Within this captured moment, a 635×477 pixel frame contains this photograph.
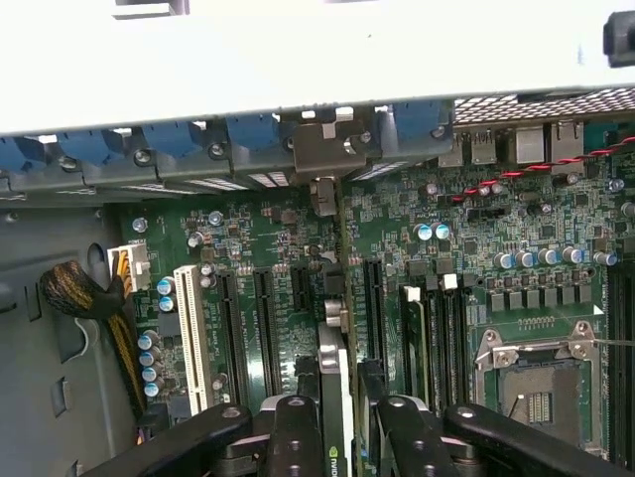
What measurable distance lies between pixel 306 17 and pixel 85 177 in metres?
0.077

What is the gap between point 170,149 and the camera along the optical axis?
98 mm

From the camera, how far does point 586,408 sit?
235 millimetres

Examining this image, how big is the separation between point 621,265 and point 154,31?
26.6 cm

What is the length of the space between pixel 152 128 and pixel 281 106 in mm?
42

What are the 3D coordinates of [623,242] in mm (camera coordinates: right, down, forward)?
(179, 0, 225)

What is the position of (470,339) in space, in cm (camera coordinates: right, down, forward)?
(9.0, 5.6, 22.8)

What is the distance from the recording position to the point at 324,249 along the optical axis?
220mm

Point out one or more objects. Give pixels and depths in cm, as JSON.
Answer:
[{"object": "green motherboard", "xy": [476, 228], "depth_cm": 22.2}, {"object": "empty processor socket", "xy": [536, 383], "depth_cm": 23.0}, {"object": "gpu", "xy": [336, 398], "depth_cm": 15.0}, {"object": "blue clips", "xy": [253, 128], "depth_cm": 9.5}]

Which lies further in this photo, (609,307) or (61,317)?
(609,307)

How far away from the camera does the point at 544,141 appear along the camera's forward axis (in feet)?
0.639

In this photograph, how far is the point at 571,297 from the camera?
8.79 inches

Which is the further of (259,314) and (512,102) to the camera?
(259,314)

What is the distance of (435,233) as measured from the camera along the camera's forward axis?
0.717ft

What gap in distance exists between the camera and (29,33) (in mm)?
62

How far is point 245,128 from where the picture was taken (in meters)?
0.095

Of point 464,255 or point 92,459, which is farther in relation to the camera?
point 464,255
